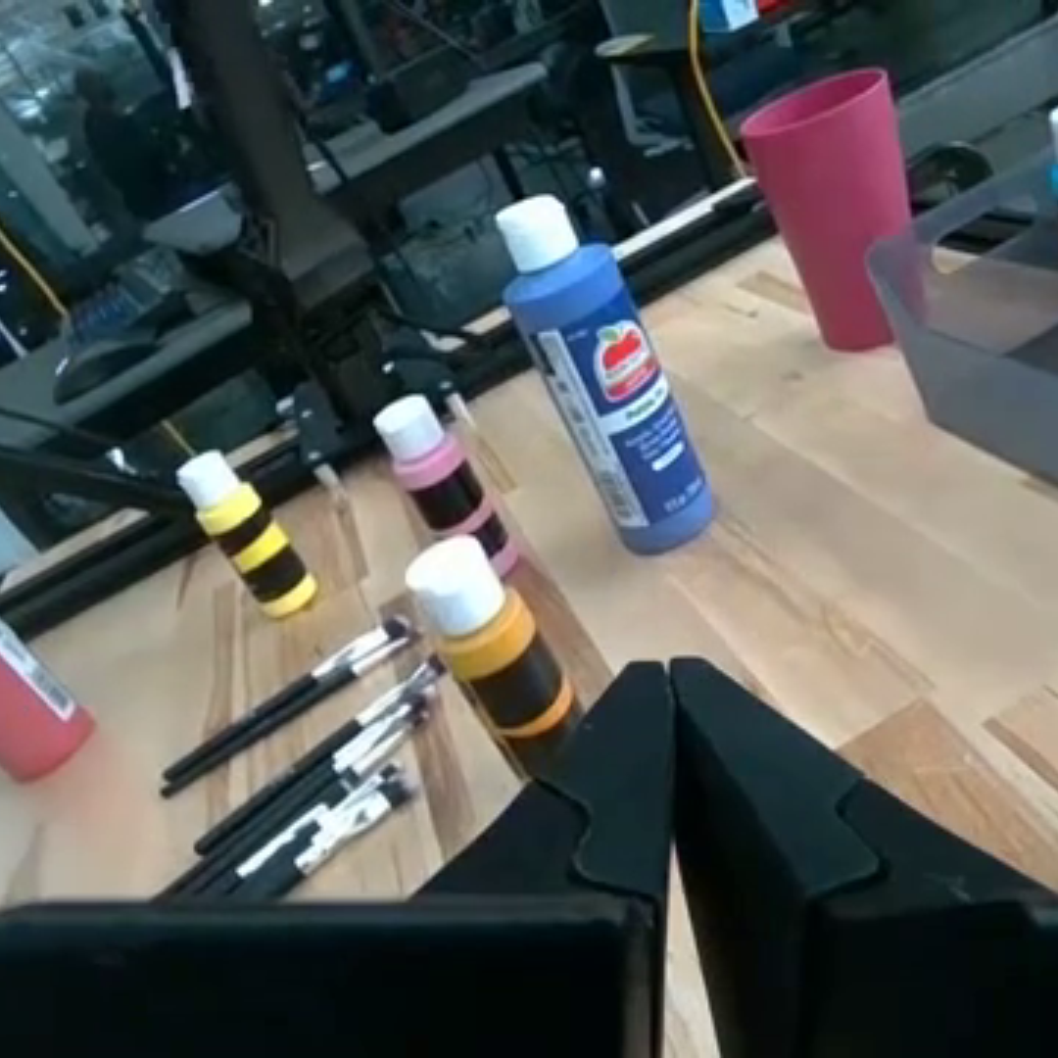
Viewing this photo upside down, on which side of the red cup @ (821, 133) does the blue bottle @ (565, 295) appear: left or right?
right

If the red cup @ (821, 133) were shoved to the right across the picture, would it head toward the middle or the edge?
the edge

